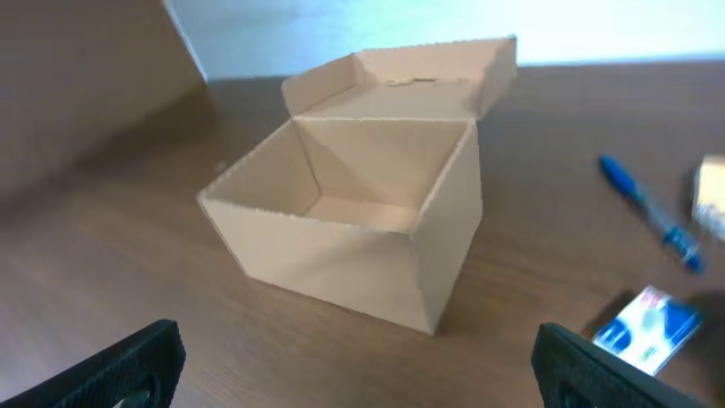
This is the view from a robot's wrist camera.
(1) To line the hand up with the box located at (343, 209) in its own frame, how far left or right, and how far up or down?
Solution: The in-plane displacement from the gripper axis to the box located at (343, 209) amounts to 1.9 cm left and 10.5 cm down.
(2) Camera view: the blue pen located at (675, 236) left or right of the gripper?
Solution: From the hand's current position, the blue pen is to the right.
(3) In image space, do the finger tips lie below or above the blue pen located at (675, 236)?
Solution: The finger tips appear below the blue pen located at (675, 236) in the image.
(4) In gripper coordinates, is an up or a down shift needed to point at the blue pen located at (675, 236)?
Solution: In the tool frame, the vertical direction toward the blue pen located at (675, 236) is down.
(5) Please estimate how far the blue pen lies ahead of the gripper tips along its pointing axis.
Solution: Moving straight along its axis, the tool tip reaches the level of the blue pen after 16.4 cm.
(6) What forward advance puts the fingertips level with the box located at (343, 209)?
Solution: Only counting the approach direction, the box located at (343, 209) is forward of the fingertip plane by 29.9 cm.
